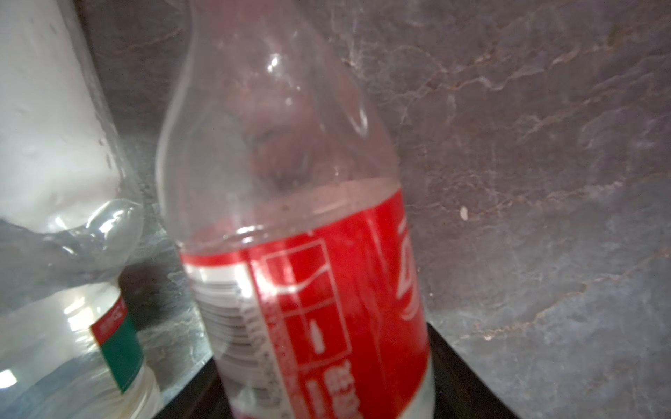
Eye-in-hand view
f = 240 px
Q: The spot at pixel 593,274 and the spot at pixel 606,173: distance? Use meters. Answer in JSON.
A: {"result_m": 0.050}
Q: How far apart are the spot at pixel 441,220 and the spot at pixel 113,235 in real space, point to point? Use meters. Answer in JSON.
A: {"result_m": 0.143}
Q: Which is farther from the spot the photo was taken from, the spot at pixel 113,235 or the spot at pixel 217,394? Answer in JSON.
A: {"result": "spot at pixel 113,235"}
